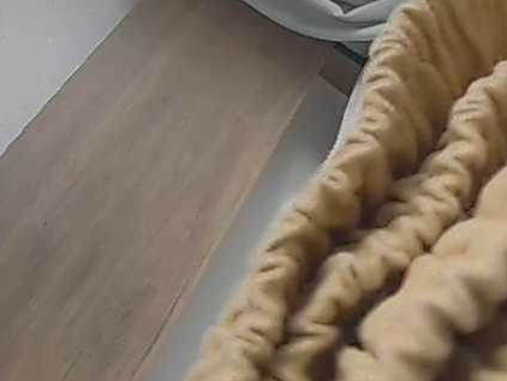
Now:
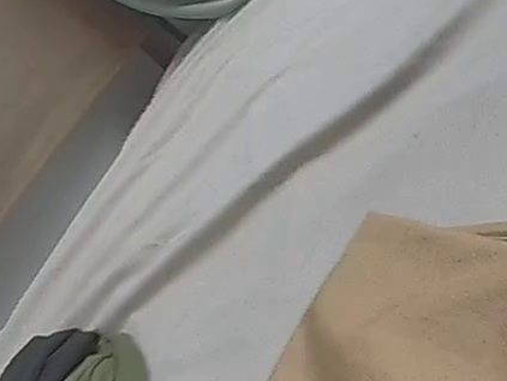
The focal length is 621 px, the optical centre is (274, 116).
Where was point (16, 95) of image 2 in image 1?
[207, 137]
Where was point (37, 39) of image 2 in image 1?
[220, 78]
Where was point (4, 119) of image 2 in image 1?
[198, 162]
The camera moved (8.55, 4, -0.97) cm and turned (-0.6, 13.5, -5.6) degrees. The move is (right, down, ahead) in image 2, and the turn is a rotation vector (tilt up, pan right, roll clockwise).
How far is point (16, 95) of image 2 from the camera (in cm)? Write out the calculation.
In image 1: (207, 137)
Lens distortion: too large to triangulate
Estimated depth ≈ 111.3 cm
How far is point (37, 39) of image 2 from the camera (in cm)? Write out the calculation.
In image 1: (220, 78)
Lens distortion: too large to triangulate
Estimated depth ≈ 118.8 cm
